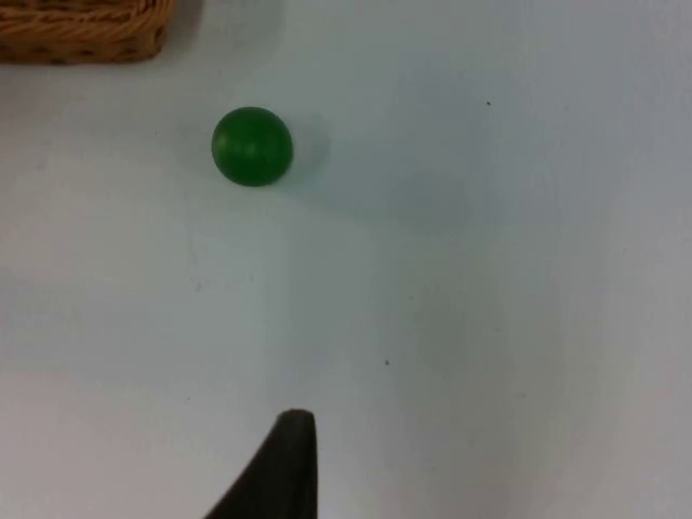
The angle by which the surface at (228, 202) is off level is 0 degrees.
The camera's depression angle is 73 degrees.
